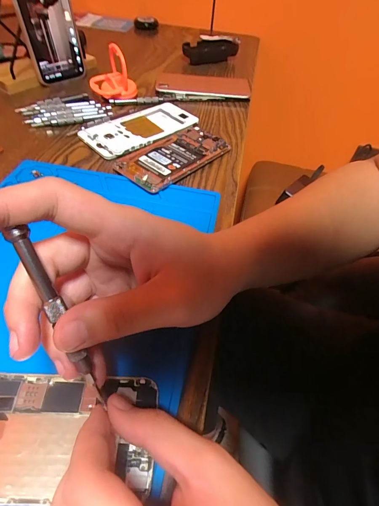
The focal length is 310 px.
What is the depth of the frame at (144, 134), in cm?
41.6
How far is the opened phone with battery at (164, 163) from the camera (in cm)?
38.0
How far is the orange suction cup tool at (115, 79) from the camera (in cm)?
46.0
